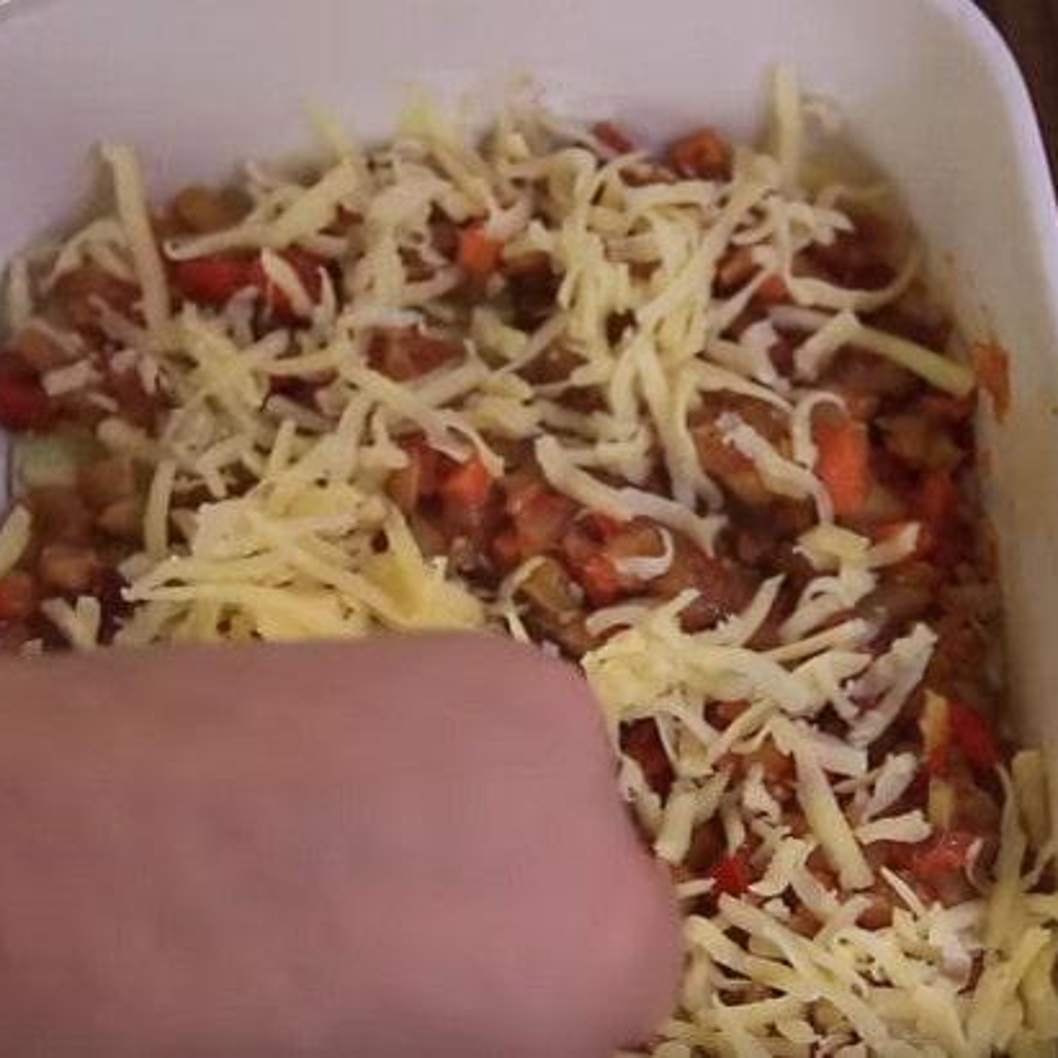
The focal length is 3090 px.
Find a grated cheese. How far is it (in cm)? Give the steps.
Pixel: (137, 232)
Endpoints: (117, 145), (160, 328)
Span in the image = sqrt((160 - 117)^2 + (328 - 145)^2) = 188 px
Physical span ≈ 3.3 cm
Distance from the camera = focal length * physical span / span in the image = 3090 * 3.3 / 188 = 54.2 cm
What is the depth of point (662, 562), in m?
0.525
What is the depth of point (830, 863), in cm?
50.6
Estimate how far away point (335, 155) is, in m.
0.556
